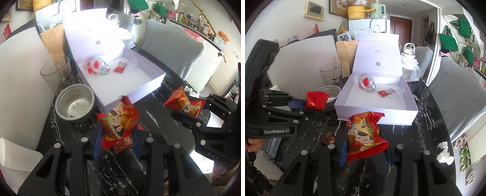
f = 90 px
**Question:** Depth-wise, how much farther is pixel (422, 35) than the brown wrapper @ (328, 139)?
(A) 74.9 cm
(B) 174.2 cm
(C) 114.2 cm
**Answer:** B

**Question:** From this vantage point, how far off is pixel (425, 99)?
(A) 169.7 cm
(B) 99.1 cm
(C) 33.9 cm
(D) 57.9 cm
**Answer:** C

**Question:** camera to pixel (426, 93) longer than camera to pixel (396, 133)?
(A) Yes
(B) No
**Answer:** A

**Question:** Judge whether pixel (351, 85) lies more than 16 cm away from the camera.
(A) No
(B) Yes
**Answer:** B

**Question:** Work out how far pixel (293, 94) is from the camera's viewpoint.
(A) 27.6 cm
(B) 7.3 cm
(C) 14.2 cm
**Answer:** A

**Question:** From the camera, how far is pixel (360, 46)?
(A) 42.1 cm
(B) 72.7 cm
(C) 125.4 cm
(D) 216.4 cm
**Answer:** A

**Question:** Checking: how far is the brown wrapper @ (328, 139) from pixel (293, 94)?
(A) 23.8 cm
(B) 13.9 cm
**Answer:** A

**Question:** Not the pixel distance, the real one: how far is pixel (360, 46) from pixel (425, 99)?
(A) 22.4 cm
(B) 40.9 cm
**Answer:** B

